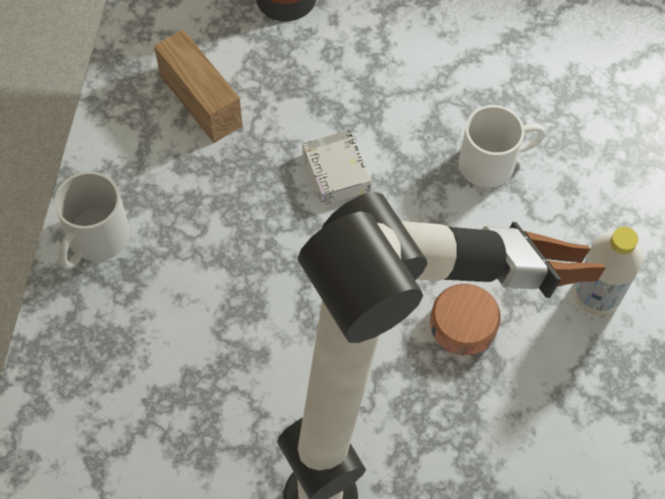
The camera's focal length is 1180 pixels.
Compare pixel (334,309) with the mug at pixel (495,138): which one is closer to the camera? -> pixel (334,309)
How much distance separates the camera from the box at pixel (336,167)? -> 5.1 feet
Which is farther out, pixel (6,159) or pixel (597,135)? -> pixel (6,159)
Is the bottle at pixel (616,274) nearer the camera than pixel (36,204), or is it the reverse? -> the bottle at pixel (616,274)
